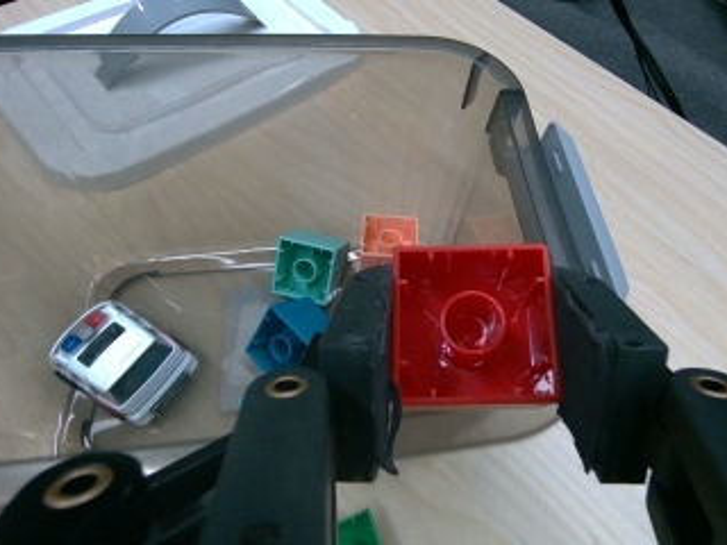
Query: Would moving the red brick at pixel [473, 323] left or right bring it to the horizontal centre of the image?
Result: left
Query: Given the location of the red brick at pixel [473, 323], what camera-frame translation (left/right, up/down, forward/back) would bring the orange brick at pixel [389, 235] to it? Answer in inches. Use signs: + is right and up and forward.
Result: +1, -1, -7
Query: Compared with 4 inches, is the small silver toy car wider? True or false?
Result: False.
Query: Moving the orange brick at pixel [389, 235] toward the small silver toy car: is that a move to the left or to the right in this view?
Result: left
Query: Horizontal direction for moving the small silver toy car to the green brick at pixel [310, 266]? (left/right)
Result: right
